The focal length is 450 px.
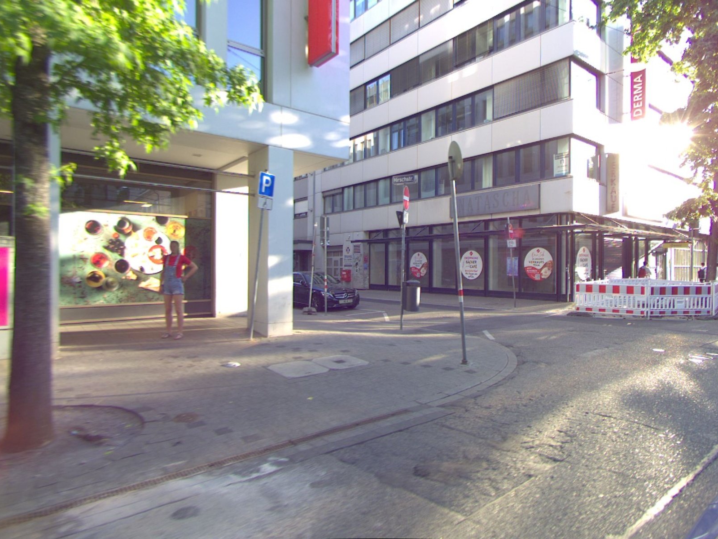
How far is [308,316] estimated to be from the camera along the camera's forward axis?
516 inches

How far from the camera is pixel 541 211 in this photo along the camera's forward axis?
18939mm

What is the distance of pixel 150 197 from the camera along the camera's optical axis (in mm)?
13712

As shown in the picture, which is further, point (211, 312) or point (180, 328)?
point (211, 312)

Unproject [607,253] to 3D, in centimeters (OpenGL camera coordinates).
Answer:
(1166, 71, -2028)

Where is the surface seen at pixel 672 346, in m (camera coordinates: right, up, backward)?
(5.97, -1.43, -8.23)

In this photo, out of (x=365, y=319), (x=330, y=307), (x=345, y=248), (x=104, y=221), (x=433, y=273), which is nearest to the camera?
(x=104, y=221)

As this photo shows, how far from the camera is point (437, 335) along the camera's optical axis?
991 centimetres

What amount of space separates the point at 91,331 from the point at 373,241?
18654mm

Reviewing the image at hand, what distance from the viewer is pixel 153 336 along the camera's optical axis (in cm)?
872

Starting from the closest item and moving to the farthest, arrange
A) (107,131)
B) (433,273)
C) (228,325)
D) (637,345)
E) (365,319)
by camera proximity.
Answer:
(107,131) → (637,345) → (228,325) → (365,319) → (433,273)

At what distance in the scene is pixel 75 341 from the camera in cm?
818

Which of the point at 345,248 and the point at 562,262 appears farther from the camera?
the point at 345,248

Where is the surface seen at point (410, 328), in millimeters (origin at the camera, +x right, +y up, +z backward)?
(1318, -1430, -11289)

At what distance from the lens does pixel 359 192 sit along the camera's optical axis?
29041mm

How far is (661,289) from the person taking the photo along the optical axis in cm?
1351

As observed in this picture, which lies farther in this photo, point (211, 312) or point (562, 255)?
point (562, 255)

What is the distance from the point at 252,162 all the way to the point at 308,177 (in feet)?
80.8

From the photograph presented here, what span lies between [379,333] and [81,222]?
7.20m

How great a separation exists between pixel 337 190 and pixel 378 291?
8.57 meters

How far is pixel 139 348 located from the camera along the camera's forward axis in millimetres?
7772

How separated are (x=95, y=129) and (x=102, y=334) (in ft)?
17.3

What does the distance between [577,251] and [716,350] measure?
10.7m
